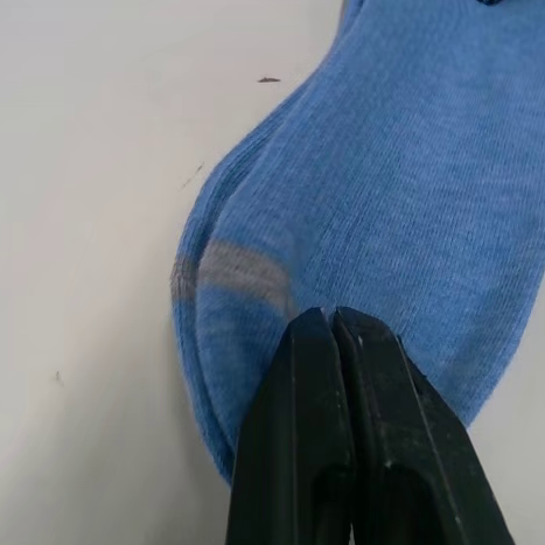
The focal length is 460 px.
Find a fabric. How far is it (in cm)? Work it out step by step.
Pixel: (393, 196)
Opposite edges: (217, 169), (540, 276)
Size in pixels = √((540 - 217)² + (276 - 169)²) = 340 px
Actual size ≈ 8.4 cm
Distance from the camera = focal length × actual size / size in pixels = 460 × 8.4 / 340 = 11.4 cm
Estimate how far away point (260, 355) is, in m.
0.081
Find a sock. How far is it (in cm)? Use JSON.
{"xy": [237, 163], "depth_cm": 11.3}
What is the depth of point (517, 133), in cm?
13.4
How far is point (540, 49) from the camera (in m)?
0.151
